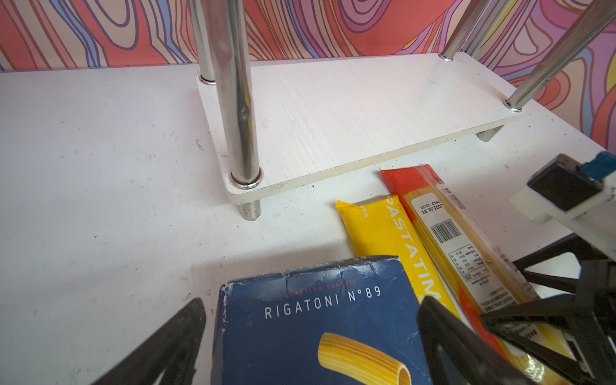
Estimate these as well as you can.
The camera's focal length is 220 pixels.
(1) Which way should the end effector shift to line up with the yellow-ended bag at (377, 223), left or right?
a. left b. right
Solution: b
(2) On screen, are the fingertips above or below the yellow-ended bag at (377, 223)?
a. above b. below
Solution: b
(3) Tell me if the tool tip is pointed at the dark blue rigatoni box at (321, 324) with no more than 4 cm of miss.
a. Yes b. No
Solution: b
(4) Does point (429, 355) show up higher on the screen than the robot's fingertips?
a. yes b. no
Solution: b
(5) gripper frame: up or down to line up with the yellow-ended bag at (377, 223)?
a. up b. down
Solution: b
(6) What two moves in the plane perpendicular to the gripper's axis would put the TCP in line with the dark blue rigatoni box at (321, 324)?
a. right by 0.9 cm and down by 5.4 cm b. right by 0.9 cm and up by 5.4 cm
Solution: a
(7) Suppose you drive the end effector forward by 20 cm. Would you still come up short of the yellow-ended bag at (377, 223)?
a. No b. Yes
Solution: a
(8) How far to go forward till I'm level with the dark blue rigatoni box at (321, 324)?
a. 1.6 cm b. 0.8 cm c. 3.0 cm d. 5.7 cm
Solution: c
